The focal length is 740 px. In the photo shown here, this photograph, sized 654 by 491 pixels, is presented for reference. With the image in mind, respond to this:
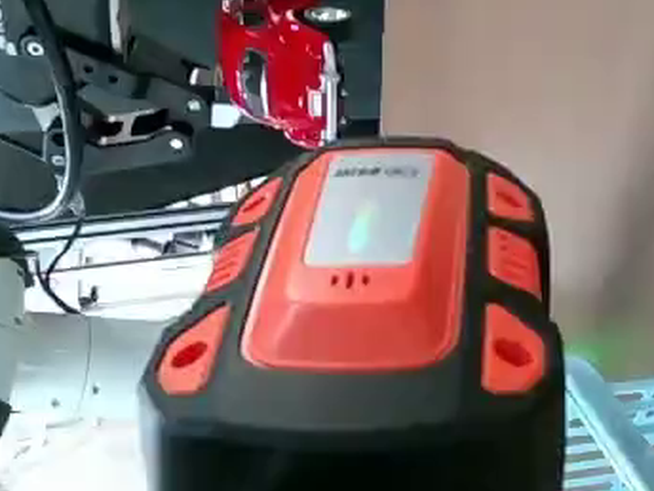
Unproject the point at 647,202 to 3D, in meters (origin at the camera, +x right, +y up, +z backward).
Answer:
(0.285, 0.039, -0.627)

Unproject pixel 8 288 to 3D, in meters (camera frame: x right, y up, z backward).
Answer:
(-0.287, -0.040, -0.709)

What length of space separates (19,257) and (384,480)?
69.6 cm

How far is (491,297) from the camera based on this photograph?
0.121 m

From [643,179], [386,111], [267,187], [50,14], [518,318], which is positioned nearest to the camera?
[518,318]

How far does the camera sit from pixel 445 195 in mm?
146

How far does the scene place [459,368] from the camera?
0.349 ft

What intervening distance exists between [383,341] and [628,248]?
619 millimetres

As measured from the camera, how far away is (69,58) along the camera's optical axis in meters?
0.255

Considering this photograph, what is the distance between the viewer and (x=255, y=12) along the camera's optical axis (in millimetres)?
234

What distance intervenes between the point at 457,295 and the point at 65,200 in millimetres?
213

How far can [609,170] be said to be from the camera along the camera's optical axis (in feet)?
2.239

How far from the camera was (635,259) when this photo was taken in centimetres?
65.2

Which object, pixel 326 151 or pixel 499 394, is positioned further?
pixel 326 151

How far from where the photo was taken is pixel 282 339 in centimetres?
11.3

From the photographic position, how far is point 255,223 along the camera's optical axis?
152mm

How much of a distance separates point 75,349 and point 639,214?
55.9 centimetres

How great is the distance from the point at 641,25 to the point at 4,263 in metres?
0.603

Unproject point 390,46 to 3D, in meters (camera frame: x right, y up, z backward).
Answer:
(0.123, 0.371, -1.395)

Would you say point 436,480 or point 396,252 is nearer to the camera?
point 436,480

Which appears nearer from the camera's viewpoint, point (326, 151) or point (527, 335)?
point (527, 335)

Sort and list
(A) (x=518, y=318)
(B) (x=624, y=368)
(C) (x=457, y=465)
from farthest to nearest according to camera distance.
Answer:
(B) (x=624, y=368) → (A) (x=518, y=318) → (C) (x=457, y=465)

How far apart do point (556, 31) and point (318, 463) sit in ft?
2.464
